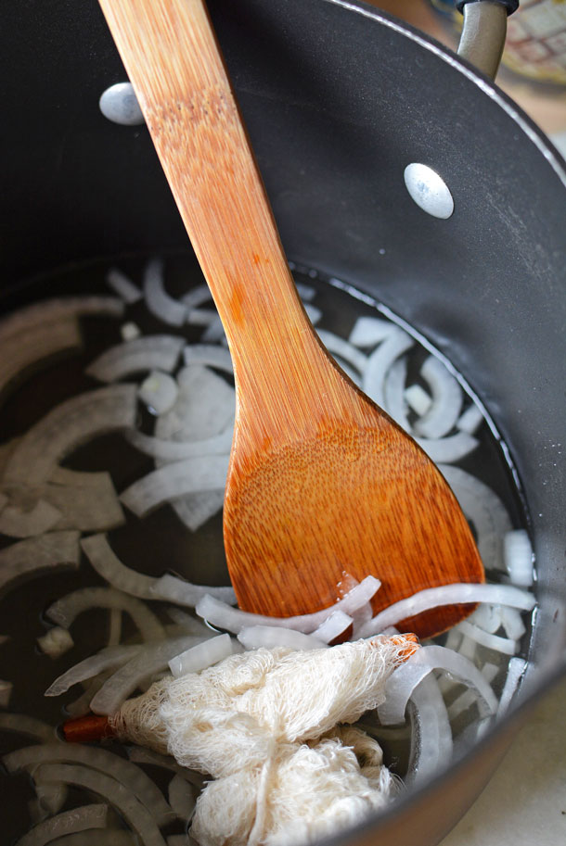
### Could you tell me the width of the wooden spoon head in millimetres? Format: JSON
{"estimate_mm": 68}

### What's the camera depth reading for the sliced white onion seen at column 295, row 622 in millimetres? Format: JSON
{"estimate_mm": 331}

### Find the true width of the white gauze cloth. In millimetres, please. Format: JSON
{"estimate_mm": 65}

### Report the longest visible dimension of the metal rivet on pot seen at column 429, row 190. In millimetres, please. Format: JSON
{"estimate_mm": 19}

